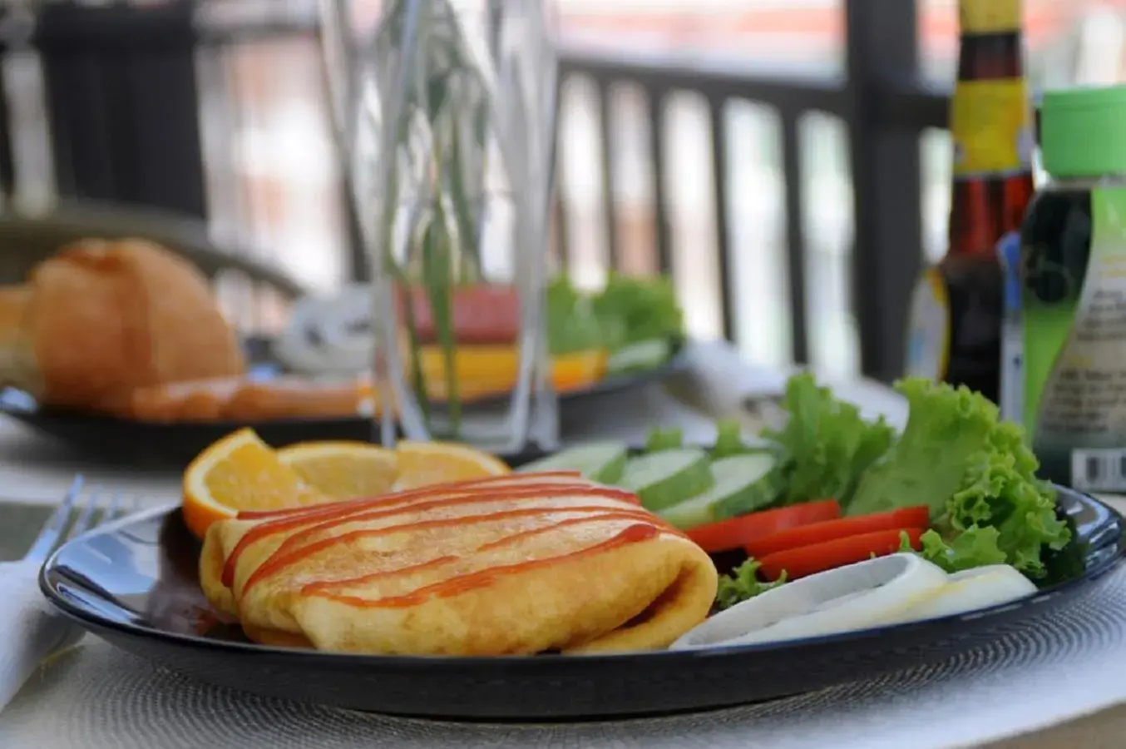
the omelette at (461, 570) or the orange slice at (240, 482) nearer to camera

the omelette

Now find how far the orange slice at (240, 482) is from the curly lettuce at (966, 483).

228 mm

How far back from the lens is the curly lettuce at (966, 483)?

700 mm

hey which is further back, the cucumber slice at (728, 490) or the white onion slice at (823, 604)

the cucumber slice

Which of the spot at pixel (991, 99) and the spot at pixel (654, 555) is the camera farther from?

the spot at pixel (991, 99)

What's the distance from my viewpoint to the spot at pixel (966, 373)?

840 mm

What's the camera depth reading for the spot at pixel (722, 518)?

727 mm

